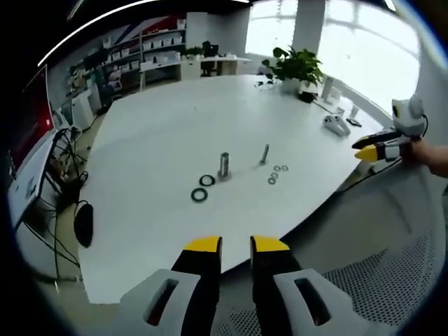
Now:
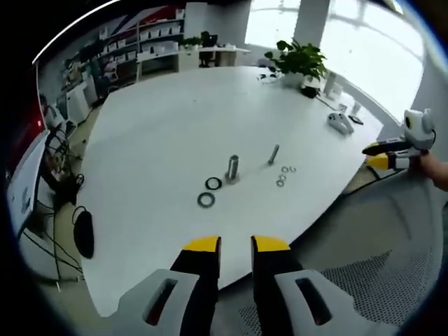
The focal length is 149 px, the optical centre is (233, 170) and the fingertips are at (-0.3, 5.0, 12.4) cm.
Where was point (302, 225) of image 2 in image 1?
[295, 220]
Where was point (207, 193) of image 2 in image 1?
[201, 189]
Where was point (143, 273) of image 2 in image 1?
[141, 271]
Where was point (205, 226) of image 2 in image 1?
[199, 220]
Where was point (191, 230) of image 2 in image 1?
[185, 224]
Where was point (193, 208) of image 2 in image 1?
[187, 203]
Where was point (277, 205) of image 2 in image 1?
[268, 201]
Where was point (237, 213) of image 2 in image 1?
[229, 208]
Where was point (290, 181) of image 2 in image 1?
[282, 179]
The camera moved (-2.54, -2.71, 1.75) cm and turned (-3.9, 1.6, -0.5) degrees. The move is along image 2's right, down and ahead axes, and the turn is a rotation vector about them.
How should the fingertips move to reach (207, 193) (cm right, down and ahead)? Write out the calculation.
In image 1: (201, 189)
Lens distortion: small
With the camera's turn undone = (201, 189) rotated by (3.9, -1.6, 0.5) degrees = (197, 179)
Shift in y = 179 - 193 = -14 px
Pixels from centre = 179 - 170 = 9 px
Depth = (focal length * move down - pixels from centre * move ahead) / shift = (149 * (-2.71) - 9 * 1.75) / (-14) = (-403.79 - 15.75) / (-14) = -419.54 / (-14) = 30.0 cm
Right of the camera = (x - centre x) * depth / focal length = (207 - 233) * 30.0 / 149 = -5.2 cm
Down from the camera = (y - centre y) * depth / focal length = (193 - 170) * 30.0 / 149 = 4.6 cm
From the fingertips = (right, down, depth) - fingertips = (-5.2, 4.6, 30.0) - (-0.3, 5.0, 12.4) = (-4.9, -0.4, 17.6) cm
Between the fingers? no
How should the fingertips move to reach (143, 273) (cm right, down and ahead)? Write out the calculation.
In image 1: (141, 271)
Lens distortion: too large to triangulate
Depth by eye ~ 18.3 cm
Right of the camera ~ -16.1 cm
Down from the camera ~ 18.5 cm
From the fingertips = (right, down, depth) - fingertips = (-16.1, 18.5, 18.3) - (-0.3, 5.0, 12.4) = (-15.8, 13.5, 5.9) cm
Between the fingers? no
